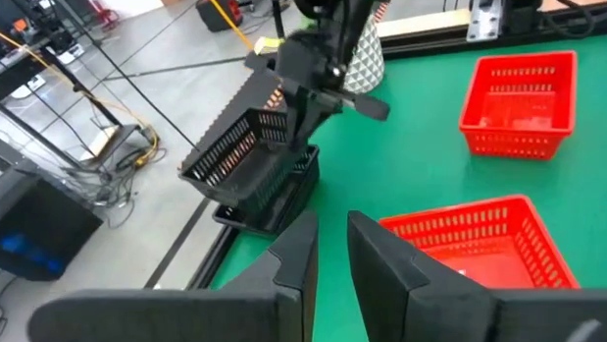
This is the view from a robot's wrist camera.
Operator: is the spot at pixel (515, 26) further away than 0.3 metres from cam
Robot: Yep.
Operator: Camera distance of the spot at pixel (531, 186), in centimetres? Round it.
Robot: 37
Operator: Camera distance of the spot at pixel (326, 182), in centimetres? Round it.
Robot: 50
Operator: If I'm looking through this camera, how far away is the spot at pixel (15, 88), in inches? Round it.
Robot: 91
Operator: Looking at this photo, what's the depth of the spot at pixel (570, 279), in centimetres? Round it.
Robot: 25
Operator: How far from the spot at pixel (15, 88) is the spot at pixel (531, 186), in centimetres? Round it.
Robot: 313
